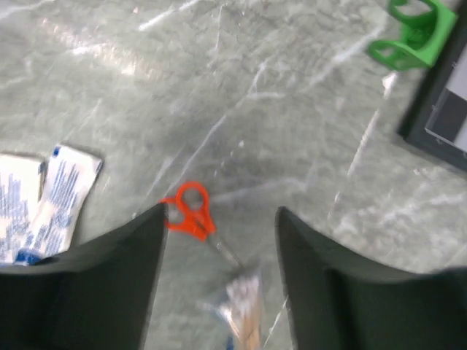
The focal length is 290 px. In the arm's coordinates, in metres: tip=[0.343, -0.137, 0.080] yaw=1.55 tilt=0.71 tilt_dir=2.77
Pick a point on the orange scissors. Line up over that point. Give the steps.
Orange scissors: pixel (197, 224)
Spot straight below the gripper: (198, 180)
Gap right in the picture ≈ -0.001 m
Gap up in the picture ≈ -0.035 m
Picture right, in the arm's axes = (cos(yaw), sin(yaw)) = (cos(1.55), sin(1.55)) = (0.021, 1.000)
Picture up, in the arm's axes = (-sin(yaw), cos(yaw)) = (-1.000, 0.021)
Move = gap right × picture right + gap up × picture up = -0.001 × (0.021, 1.000) + (-0.035) × (-1.000, 0.021) = (0.035, -0.002) m
Target = tip + move = (0.343, -0.137) + (0.035, -0.002) = (0.378, -0.139) m
Distance to move = √(0.035² + (-0.002)²) = 0.035 m
Lined up before moving (within 0.02 m)? 0.035 ≥ 0.02, so no
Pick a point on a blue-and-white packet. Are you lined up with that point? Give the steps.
Blue-and-white packet: pixel (74, 169)
Spot straight below the gripper: (198, 180)
Gap right in the picture ≈ -0.081 m
Gap up in the picture ≈ 0.013 m
Picture right, in the arm's axes = (cos(yaw), sin(yaw)) = (cos(1.55), sin(1.55)) = (0.021, 1.000)
Picture up, in the arm's axes = (-sin(yaw), cos(yaw)) = (-1.000, 0.021)
Move = gap right × picture right + gap up × picture up = -0.081 × (0.021, 1.000) + 0.013 × (-1.000, 0.021) = (-0.015, -0.081) m
Target = tip + move = (0.343, -0.137) + (-0.015, -0.081) = (0.328, -0.218) m
Distance to move = √((-0.015)² + (-0.081)²) = 0.082 m
Lined up (within 0.02 m)? 0.082 ≥ 0.02, so no
